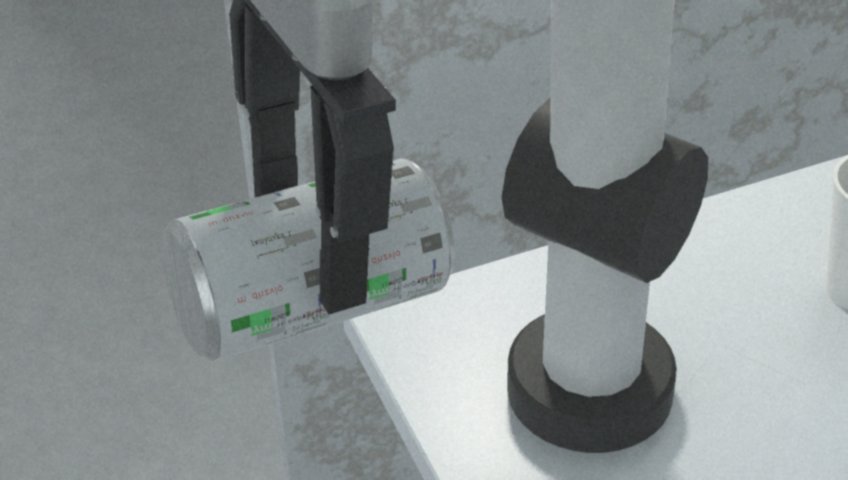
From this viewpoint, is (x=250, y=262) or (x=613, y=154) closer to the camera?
(x=250, y=262)

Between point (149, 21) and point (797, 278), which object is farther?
point (149, 21)

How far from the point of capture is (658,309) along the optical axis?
1.16 metres

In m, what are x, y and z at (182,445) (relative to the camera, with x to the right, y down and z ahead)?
(-0.354, 0.301, 2.185)

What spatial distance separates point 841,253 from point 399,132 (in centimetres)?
43.0

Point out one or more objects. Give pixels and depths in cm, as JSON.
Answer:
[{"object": "can", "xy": [275, 264], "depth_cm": 64.9}]

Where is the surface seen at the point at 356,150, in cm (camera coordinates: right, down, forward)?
(-2.6, -3.5, 58.2)

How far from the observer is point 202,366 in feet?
7.56

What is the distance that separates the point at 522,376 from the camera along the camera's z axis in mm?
1061

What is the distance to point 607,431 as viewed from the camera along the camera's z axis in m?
1.03

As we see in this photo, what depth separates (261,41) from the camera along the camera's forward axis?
25.39 inches

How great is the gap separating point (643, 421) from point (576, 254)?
0.15m

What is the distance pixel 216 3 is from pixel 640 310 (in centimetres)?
221.6

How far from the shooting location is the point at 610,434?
3.396ft

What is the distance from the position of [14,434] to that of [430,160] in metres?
1.08

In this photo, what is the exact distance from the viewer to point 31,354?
2332 mm

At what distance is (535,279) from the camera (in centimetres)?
118.8

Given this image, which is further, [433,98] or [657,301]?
[433,98]
